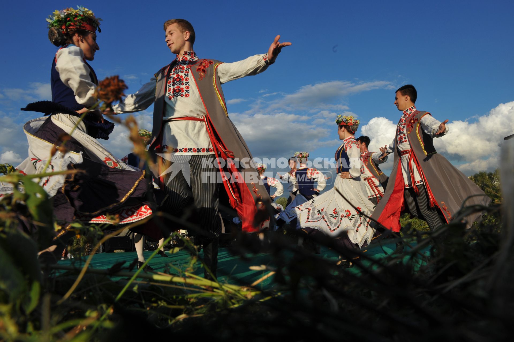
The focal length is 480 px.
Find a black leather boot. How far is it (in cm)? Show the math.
Location: (211, 256)
Opposite edges: (210, 280), (212, 238)
Apparent span = √((212 − 210)² + (280 − 238)²) = 42 px
Physical span ≈ 26.6 cm
Depth = focal length × physical span / apparent span = 480 × 26.6 / 42 = 304.0 cm
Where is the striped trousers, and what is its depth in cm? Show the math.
Location: (196, 194)
Opposite edges: (186, 156), (207, 239)
Apparent span = √((207 − 186)² + (239 − 156)²) = 86 px
Physical span ≈ 56.9 cm
Depth = focal length × physical span / apparent span = 480 × 56.9 / 86 = 317.6 cm
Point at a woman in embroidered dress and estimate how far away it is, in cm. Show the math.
Location: (80, 142)
Opposite edges: (56, 11), (138, 266)
Apparent span = √((138 − 56)² + (266 − 11)²) = 268 px
Physical span ≈ 148.8 cm
Depth = focal length × physical span / apparent span = 480 × 148.8 / 268 = 266.5 cm
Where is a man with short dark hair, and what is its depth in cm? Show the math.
Location: (200, 134)
Opposite edges: (181, 19), (214, 274)
Apparent span = √((214 − 181)² + (274 − 19)²) = 257 px
Physical span ≈ 177.4 cm
Depth = focal length × physical span / apparent span = 480 × 177.4 / 257 = 331.3 cm
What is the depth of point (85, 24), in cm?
313.0
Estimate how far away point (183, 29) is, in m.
3.584
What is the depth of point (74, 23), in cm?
308.3
